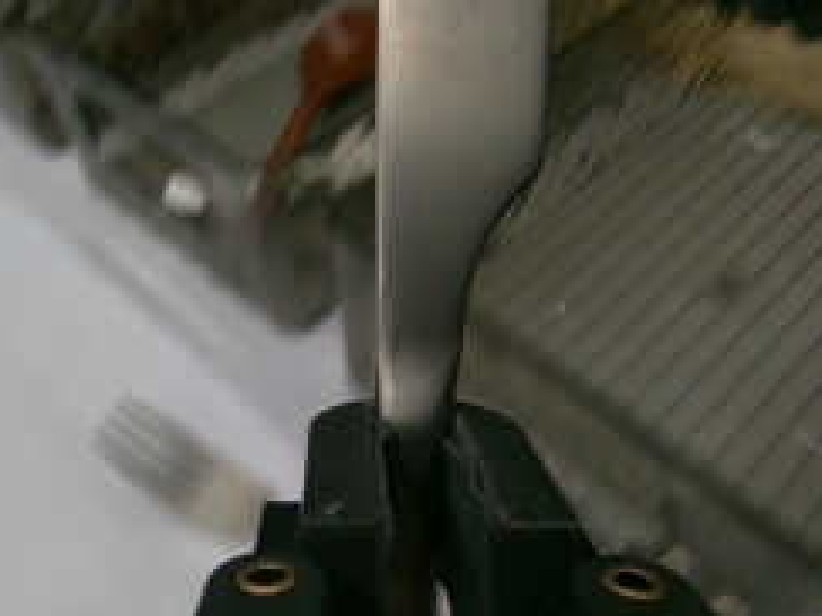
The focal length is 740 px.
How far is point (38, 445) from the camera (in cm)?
26.3
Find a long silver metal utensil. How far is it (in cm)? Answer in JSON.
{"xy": [461, 45], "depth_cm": 8.3}
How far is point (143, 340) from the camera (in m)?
0.285
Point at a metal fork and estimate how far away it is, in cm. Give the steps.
Location: (153, 448)
Endpoints: (163, 499), (203, 440)
Size in the image = sqrt((203 - 163)^2 + (499 - 440)^2) = 71 px
True size ≈ 2.4 cm
Depth = focal length * true size / size in the image = 740 * 2.4 / 71 = 25.0 cm
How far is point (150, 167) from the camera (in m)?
0.306
